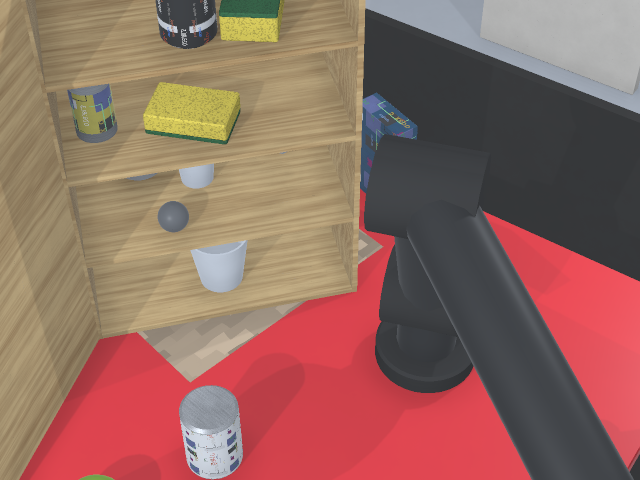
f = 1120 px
Q: how far the point at column 223, row 458 from the ball at column 173, row 216
Report lengths in feet.
A: 1.1
Q: How far are the sponge at column 192, row 113 and the can at column 211, row 431 from each other? Report lengths in feet.
A: 1.3
Q: The ball at column 173, row 216 is it farther from camera than the point at column 323, row 237?
A: no
Q: The point at column 438, row 348 — depth? Report lengths in feet.
A: 5.0
Q: Say the depth of the sponge at column 192, row 113. Report lengths in feet.
A: 4.7
Q: Give the depth of the can at column 211, row 431 relative to the camera. Report lengths in feet.
A: 4.5
